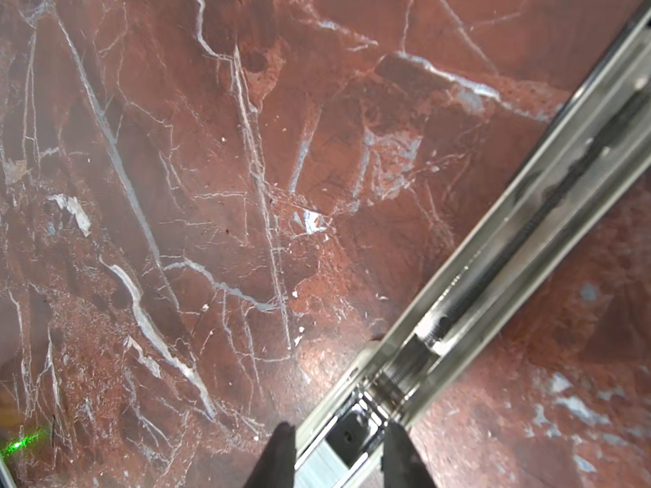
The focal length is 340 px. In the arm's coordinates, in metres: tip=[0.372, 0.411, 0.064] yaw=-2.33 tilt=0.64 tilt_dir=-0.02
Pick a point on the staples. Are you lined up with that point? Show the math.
Staples: pixel (318, 475)
Where the gripper would land if lowered vertically: (361, 403)
Gap right in the picture ≈ -0.016 m
Gap up in the picture ≈ -0.026 m
Picture right, in the arm's axes = (cos(yaw), sin(yaw)) = (cos(-2.33), sin(-2.33)) = (-0.688, -0.725)
Picture up, in the arm's axes = (-sin(yaw), cos(yaw)) = (0.725, -0.688)
Move = gap right * picture right + gap up * picture up = -0.016 * (-0.688, -0.725) + (-0.026) * (0.725, -0.688) = (-0.008, 0.029) m
Target = tip + move = (0.372, 0.411) + (-0.008, 0.029) = (0.364, 0.440) m
Length of the move = sqrt((-0.008)^2 + 0.029^2) = 0.030 m
Lined up (within 0.02 m)? 0.030 >= 0.02, so no
